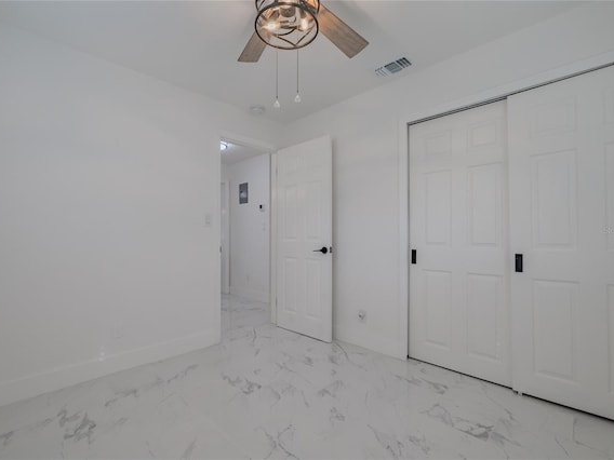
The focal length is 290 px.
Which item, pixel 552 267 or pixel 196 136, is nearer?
pixel 552 267

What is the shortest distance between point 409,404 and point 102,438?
70.9 inches

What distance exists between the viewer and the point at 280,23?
1568 mm

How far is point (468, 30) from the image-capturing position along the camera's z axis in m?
2.08

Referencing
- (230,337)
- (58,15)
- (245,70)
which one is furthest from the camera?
(230,337)

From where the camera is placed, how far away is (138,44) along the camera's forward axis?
83.9 inches

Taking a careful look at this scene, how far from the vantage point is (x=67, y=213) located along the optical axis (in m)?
2.11

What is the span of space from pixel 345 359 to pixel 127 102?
2893mm

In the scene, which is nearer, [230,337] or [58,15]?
[58,15]

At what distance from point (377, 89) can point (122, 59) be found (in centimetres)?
221

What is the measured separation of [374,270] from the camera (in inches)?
112

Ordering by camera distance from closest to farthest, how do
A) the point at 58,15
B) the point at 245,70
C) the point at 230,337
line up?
the point at 58,15
the point at 245,70
the point at 230,337

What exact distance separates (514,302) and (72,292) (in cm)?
319

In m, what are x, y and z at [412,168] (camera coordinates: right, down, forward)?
(0.93, -0.54, 2.67)

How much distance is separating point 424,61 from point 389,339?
239cm

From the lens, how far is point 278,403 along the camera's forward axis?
75.4 inches

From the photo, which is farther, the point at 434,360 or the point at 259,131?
the point at 259,131

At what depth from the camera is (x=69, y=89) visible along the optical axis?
2.14 meters

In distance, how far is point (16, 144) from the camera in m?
1.92

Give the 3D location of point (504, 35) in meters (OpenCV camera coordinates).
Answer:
(1.38, -1.37, 2.13)

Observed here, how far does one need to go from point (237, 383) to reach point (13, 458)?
1.20 meters

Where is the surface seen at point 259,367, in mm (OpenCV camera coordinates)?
(-392, 1134, 2414)

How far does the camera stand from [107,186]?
90.9 inches
